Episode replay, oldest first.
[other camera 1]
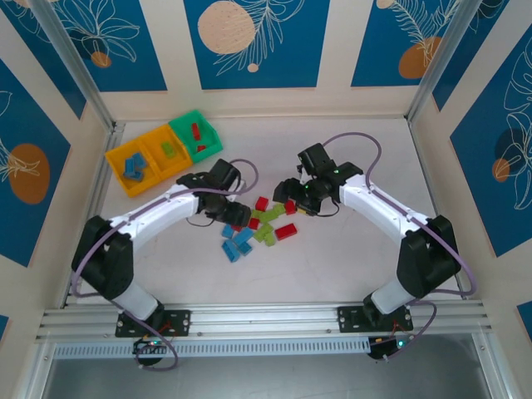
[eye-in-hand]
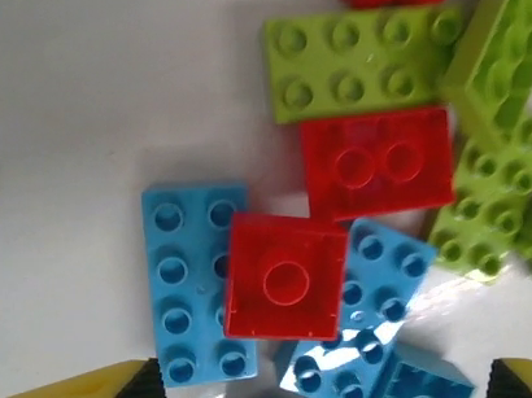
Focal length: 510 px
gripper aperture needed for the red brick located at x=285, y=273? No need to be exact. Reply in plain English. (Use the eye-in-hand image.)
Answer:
Roughly 3 centimetres.
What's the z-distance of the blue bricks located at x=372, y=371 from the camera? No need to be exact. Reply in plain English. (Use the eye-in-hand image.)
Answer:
17 centimetres from the camera.
